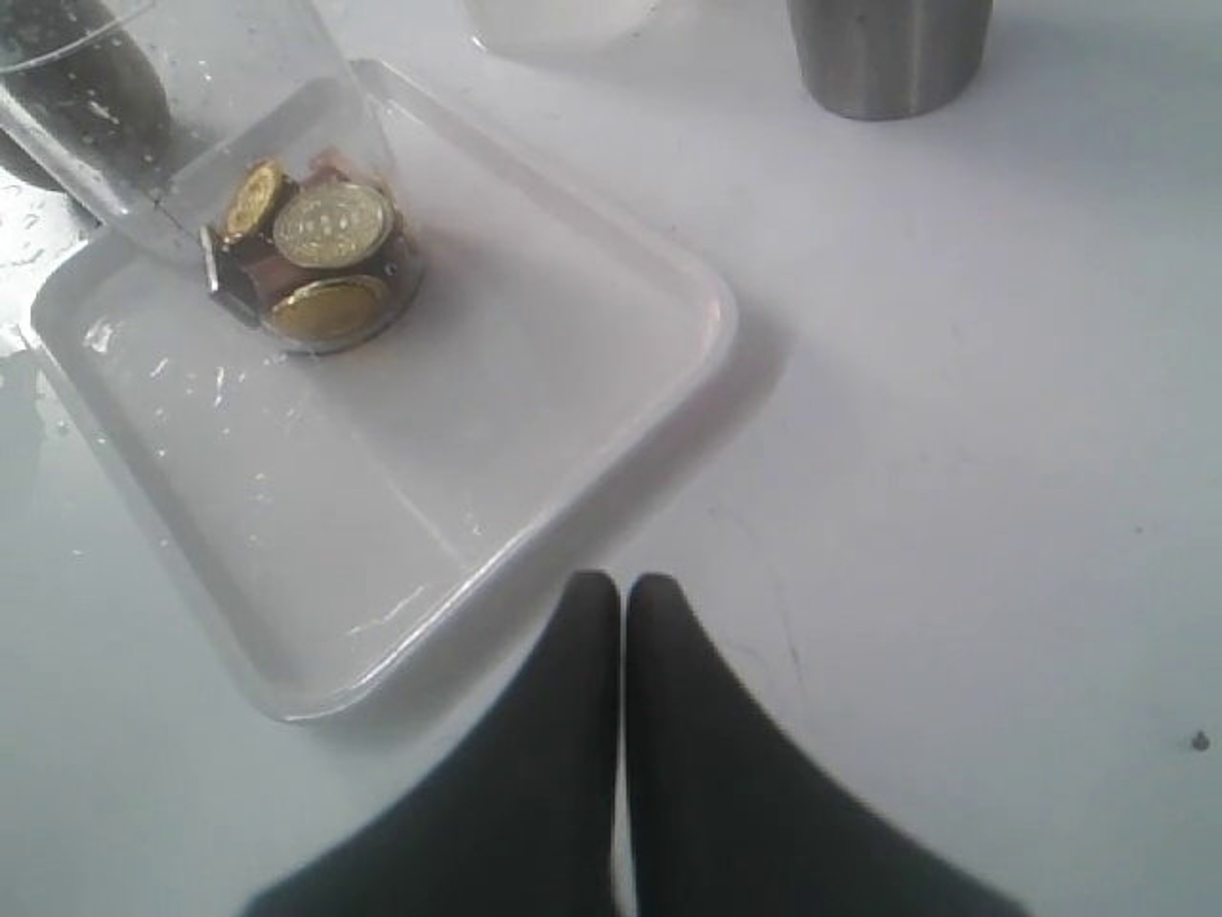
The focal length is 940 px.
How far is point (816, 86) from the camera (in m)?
0.327
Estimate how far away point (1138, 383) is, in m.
0.252
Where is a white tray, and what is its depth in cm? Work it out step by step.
Location: (346, 497)
Edges: (146, 522), (617, 210)
Size in pixels = √((617 - 146)² + (522 - 210)²) = 565 px
Physical size ≈ 18.6 cm
Depth = focal length × physical size / size in pixels = 940 × 18.6 / 565 = 30.9 cm
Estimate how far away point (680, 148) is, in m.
0.342
